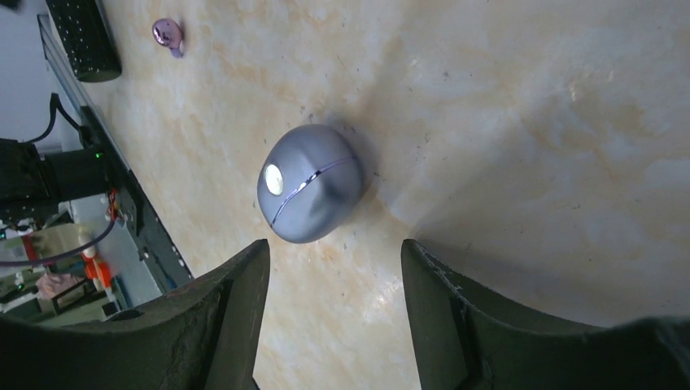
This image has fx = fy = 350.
<question>Estimate depth: the spot at (x=243, y=256).</question>
<answer>Maybe 11.8 cm.</answer>
<question>What's the z-distance of the spot at (x=77, y=197) from the camera?</question>
<answer>44.5 cm from the camera.</answer>
<question>Find which of the spot at (x=439, y=212) and the spot at (x=228, y=201) lies farther from the camera.</question>
<answer>The farther one is the spot at (x=228, y=201).</answer>
